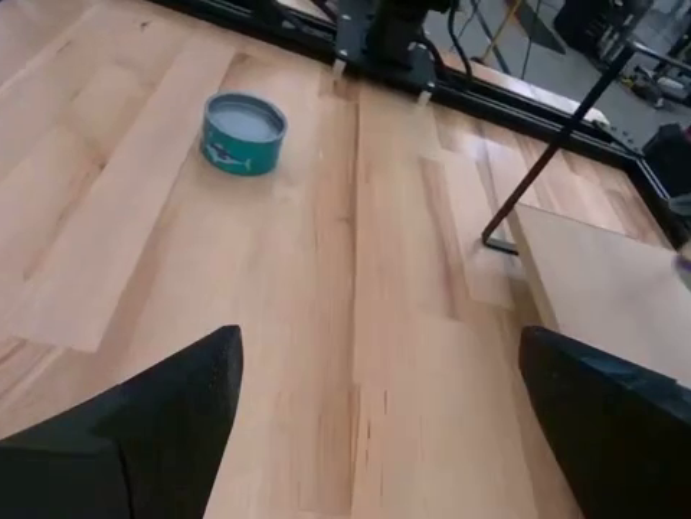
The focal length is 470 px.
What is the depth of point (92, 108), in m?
0.35
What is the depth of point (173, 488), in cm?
7.1
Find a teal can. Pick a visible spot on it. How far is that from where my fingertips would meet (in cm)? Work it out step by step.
Where the fingertips would meet: at (390, 342), depth: about 10.9 cm
Teal can: at (244, 130), depth: about 35.9 cm
Forward = object depth - fingertip depth = 35.9 - 10.9 = 25.0 cm
Right of the fingertips: about -8.9 cm
Down from the fingertips: about -12.0 cm
Straight-line distance = sqrt(forward^2 + right^2 + down^2) = sqrt(25.0^2 + (-8.9)^2 + (-12.0)^2) = 29.1 cm
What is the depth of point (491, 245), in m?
0.41
